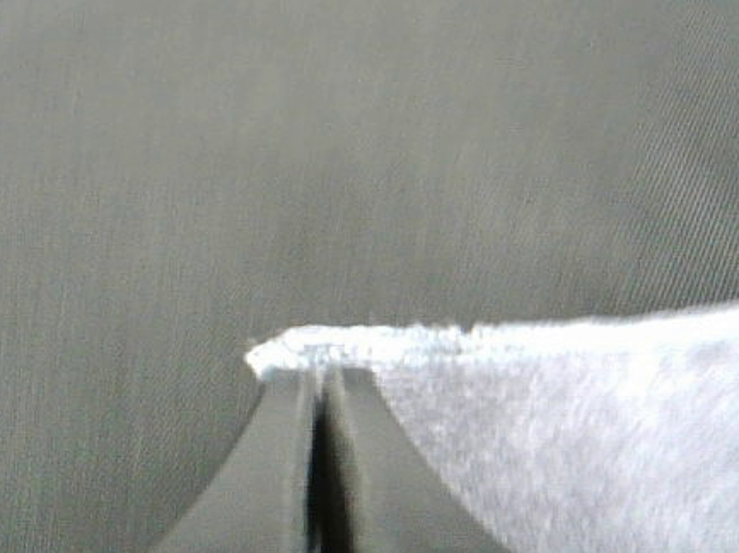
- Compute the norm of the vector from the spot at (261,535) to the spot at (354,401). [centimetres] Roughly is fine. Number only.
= 3
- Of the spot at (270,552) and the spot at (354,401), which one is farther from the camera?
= spot at (354,401)
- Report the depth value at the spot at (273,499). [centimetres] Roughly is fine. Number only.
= 8
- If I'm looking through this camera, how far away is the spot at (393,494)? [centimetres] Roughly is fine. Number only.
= 9
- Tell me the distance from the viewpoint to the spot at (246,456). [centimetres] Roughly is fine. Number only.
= 9
